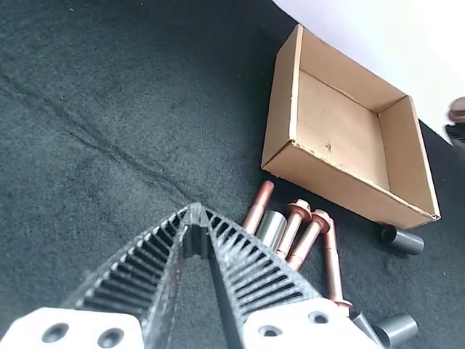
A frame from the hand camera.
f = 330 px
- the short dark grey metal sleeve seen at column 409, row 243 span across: 2.0 centimetres.
